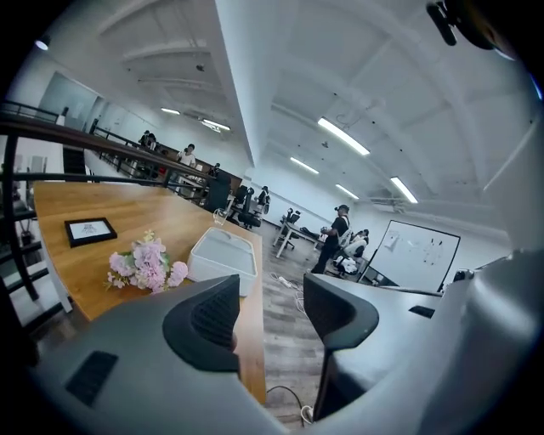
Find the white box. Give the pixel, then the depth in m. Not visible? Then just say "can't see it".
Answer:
x=223, y=257, 0.36 m
